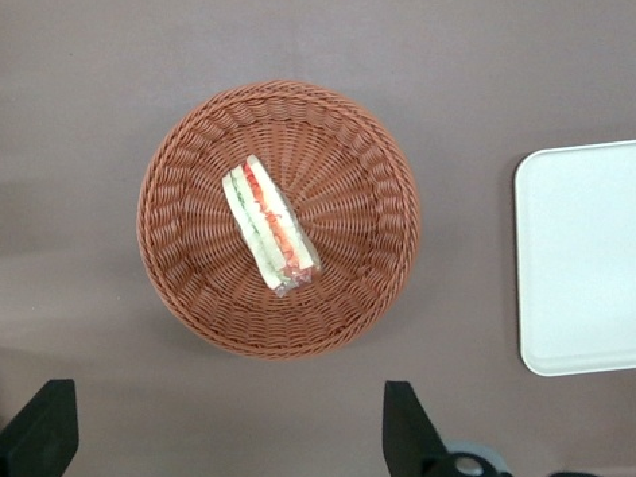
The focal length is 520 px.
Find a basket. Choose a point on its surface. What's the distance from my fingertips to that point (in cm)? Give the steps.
Where the fingertips would meet: at (234, 388), depth ≈ 16.3 cm
Basket: at (340, 167), depth ≈ 57.3 cm
Ahead = object depth − fingertip depth = 57.3 − 16.3 = 41.0 cm
Right of the fingertips ≈ 8.5 cm
Down from the fingertips ≈ -11.1 cm
Total distance = √(ahead² + right² + down²) = √(41.0² + 8.5² + (-11.1)²) = 43.3 cm
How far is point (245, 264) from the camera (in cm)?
59.5
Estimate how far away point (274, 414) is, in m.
0.631
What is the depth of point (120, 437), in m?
0.638
